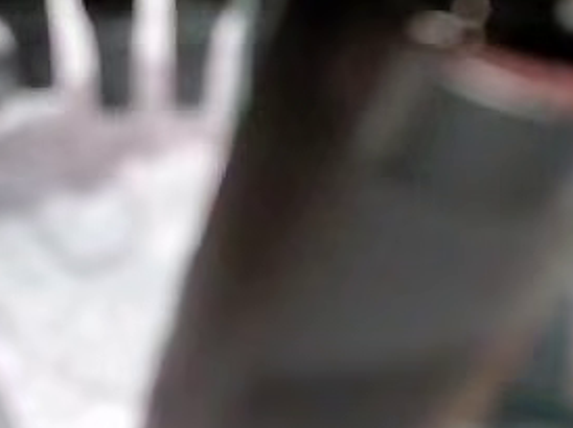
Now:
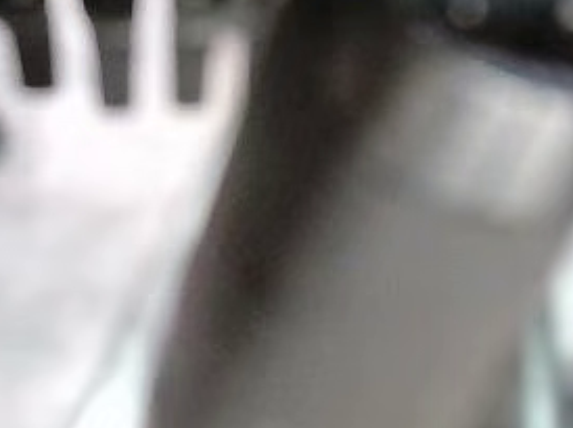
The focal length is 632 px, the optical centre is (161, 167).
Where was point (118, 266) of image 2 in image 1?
[187, 143]
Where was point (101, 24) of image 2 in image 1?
on the gripper
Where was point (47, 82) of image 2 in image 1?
on the gripper
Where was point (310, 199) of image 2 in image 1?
on the gripper
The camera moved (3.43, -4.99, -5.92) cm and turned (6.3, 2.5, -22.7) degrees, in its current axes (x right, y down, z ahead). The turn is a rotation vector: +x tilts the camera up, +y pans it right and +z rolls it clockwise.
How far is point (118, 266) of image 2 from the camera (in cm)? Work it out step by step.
Match in image 1: (187, 143)
Lens distortion: small
With the camera's turn undone = (187, 143) rotated by (-6.3, -2.5, 22.7) degrees = (154, 217)
Disparity in y = 217 − 266 = -49 px
Pixels from centre = 217 − 167 = 50 px
Depth = (focal length × move down − pixels from centre × move ahead) / disparity = (632 × (-4.99) − 50 × (-5.92)) / (-49) = (-3153.68 − (-296)) / (-49) = -2857.68 / (-49) = 58.3 cm
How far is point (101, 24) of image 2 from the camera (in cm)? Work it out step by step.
Match in image 1: it moves with the camera, so can't triangulate
Estimated depth ≈ 14.6 cm
